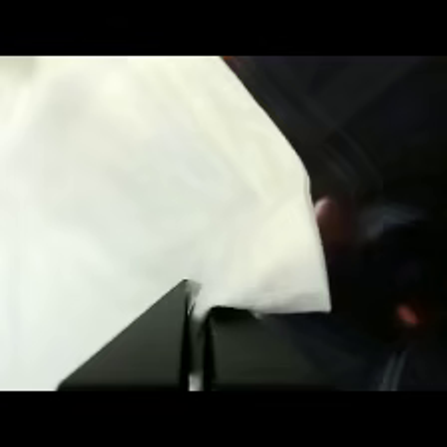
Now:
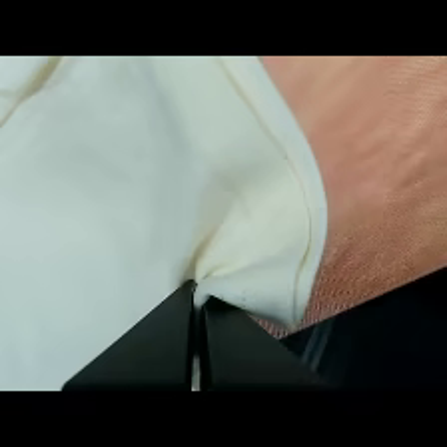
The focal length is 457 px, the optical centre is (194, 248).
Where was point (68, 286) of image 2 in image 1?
out of view
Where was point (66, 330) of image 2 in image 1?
out of view
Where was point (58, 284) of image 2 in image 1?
out of view
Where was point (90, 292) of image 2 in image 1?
out of view
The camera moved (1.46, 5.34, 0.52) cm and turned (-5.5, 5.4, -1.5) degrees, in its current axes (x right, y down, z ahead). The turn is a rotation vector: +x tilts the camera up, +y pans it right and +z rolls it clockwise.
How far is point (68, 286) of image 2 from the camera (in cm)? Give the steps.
In image 1: out of view, so can't triangulate
Depth by eye ≈ 15.9 cm
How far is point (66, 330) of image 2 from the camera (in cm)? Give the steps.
In image 1: out of view, so can't triangulate
Depth by eye ≈ 16.1 cm
